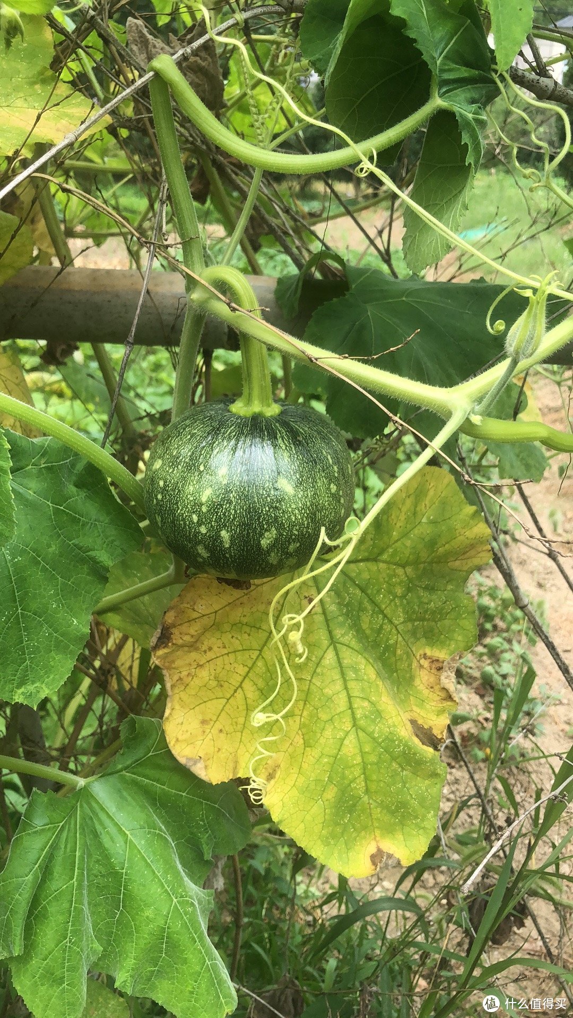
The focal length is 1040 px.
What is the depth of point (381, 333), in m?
0.881
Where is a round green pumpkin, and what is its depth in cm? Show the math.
Location: (249, 489)
Endpoints: (145, 499), (353, 479)
Size in the image = sqrt((353 - 145)^2 + (499 - 479)^2) = 209 px
True size: about 14.3 cm
Depth = focal length * true size / size in the image = 1040 * 14.3 / 209 = 71.2 cm
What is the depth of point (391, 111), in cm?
78.2
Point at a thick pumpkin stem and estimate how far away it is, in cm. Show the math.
Location: (248, 347)
Endpoints: (227, 266), (263, 417)
Size in the image = sqrt((263 - 227)^2 + (417 - 266)^2) = 155 px
True size: about 11.0 cm
Depth = focal length * true size / size in the image = 1040 * 11.0 / 155 = 73.8 cm
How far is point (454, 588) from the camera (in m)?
0.792
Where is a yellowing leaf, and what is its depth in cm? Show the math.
Location: (340, 682)
Endpoints: (267, 804), (454, 483)
Size in the image = sqrt((454 - 267)^2 + (804 - 483)^2) = 371 px
True size: about 27.4 cm
Depth = focal length * true size / size in the image = 1040 * 27.4 / 371 = 76.8 cm
